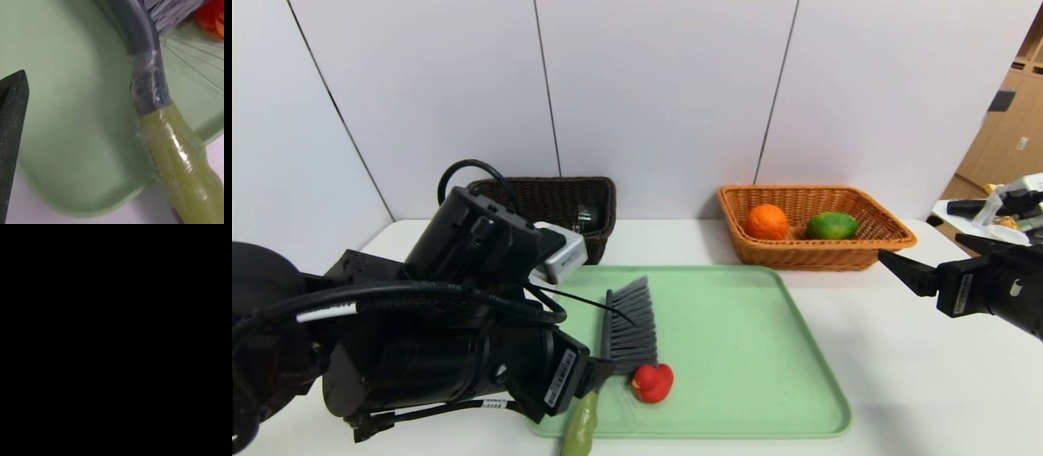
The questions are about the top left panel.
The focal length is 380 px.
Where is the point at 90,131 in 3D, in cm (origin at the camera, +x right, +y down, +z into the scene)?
(-1.2, 1.1, 21.9)

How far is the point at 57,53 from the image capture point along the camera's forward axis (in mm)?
216

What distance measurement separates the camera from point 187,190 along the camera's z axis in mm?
192

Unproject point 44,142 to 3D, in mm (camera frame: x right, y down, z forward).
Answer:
(-38, 17, 217)

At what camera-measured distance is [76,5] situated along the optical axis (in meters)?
0.216

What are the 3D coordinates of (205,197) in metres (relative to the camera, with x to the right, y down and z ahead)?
(0.047, 0.043, 0.192)

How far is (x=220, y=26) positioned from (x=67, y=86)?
90 millimetres

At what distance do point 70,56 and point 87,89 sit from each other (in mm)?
21

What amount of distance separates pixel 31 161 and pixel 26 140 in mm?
13

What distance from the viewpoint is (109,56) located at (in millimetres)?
218

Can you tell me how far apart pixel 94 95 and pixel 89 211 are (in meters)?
0.067

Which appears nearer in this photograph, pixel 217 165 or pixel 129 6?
pixel 129 6

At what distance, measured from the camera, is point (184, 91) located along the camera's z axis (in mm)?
222

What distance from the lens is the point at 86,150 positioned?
21.9 centimetres

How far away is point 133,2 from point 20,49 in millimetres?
72

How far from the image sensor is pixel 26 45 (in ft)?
0.706

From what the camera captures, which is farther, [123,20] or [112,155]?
[112,155]

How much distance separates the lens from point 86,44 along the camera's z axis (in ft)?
0.713

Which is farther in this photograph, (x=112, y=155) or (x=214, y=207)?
(x=112, y=155)

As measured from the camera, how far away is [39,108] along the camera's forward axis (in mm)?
217

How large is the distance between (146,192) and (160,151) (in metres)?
0.042
